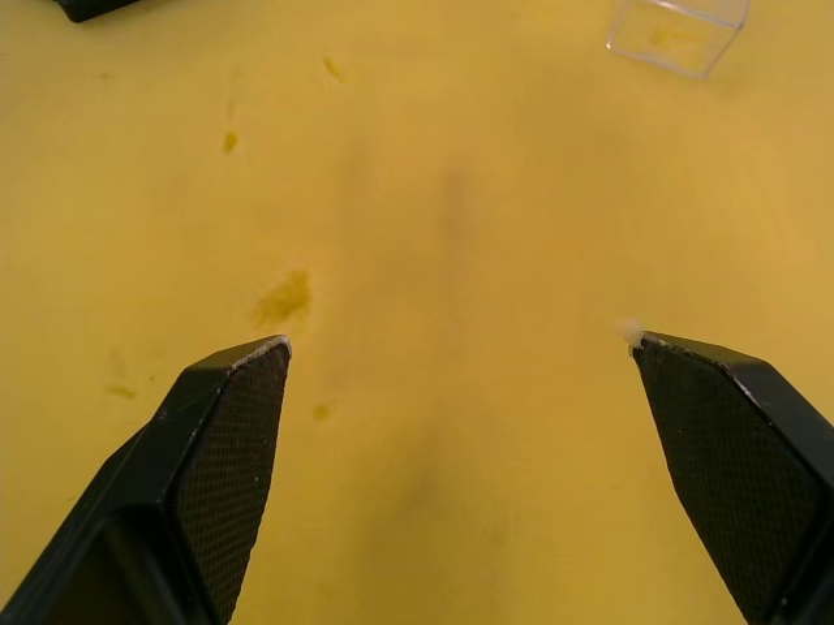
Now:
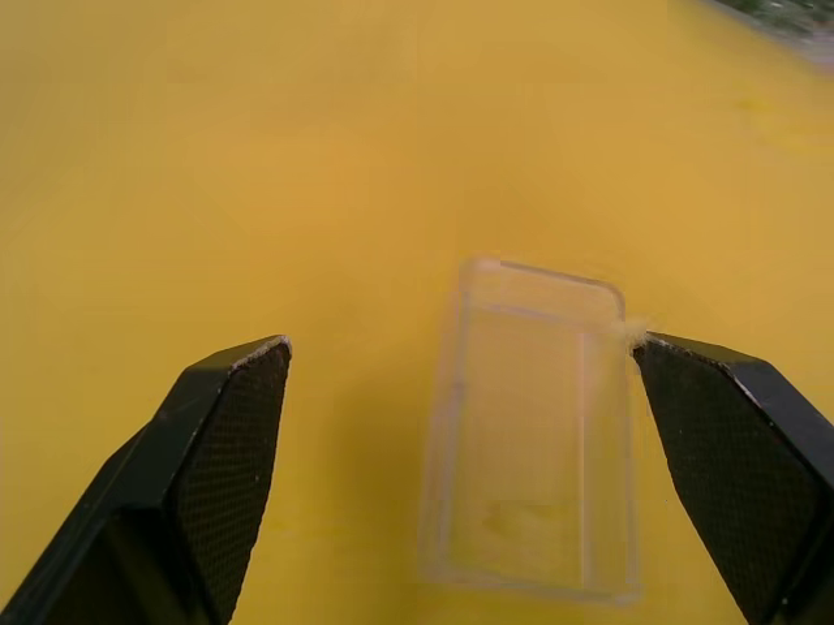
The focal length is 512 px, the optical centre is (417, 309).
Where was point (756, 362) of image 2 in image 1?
on the gripper
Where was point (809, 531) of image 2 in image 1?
on the gripper
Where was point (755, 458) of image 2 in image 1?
on the gripper
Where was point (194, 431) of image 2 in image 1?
on the gripper
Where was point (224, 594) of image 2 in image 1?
on the gripper
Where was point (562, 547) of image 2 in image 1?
[668, 60]
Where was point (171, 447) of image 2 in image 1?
on the gripper
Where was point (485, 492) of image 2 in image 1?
[628, 27]
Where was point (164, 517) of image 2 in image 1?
on the gripper
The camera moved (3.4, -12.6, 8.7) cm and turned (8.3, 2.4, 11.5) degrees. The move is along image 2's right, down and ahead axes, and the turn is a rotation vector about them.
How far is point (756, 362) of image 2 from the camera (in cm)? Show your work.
Same point in image 1: it moves with the camera, so can't triangulate
Estimated depth: about 7.4 cm
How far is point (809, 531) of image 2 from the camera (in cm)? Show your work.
Same point in image 1: it moves with the camera, so can't triangulate
Estimated depth: about 5.8 cm
